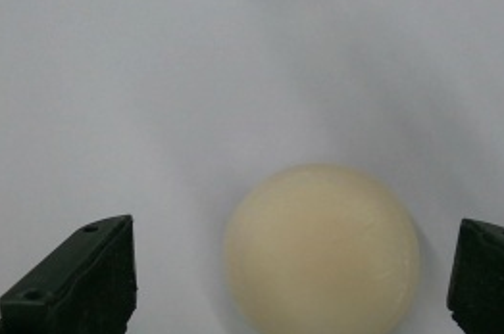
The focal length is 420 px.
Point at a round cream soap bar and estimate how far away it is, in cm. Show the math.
Pixel: (335, 308)
Endpoints: (226, 261), (418, 261)
Span in pixels = 418 - 226 = 192 px
True span ≈ 7.0 cm
Depth = focal length × true span / span in pixels = 420 × 7.0 / 192 = 15.3 cm
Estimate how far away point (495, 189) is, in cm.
17.2
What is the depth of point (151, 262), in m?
0.168
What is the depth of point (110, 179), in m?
0.173
